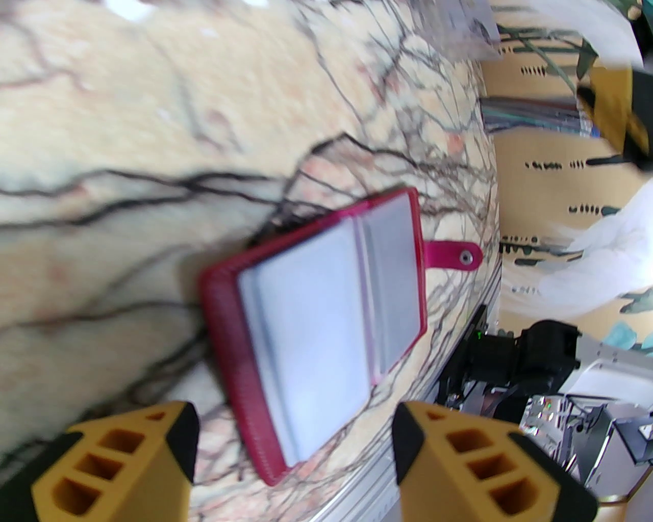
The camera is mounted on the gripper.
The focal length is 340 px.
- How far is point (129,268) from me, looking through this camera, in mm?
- 84 mm
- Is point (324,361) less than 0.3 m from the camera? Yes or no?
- yes
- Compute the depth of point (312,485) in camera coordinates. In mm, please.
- 155 mm
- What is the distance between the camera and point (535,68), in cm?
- 44.2 cm
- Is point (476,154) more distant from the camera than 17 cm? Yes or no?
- yes
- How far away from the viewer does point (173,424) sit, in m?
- 0.073 m
